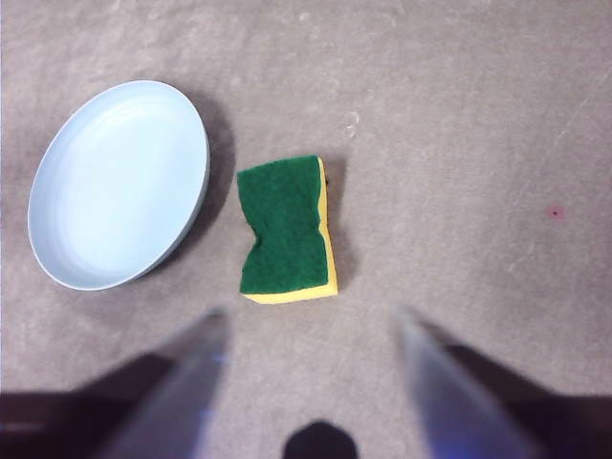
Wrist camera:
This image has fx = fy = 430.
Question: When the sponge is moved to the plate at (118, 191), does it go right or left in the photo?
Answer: left

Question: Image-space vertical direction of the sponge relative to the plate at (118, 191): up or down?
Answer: down

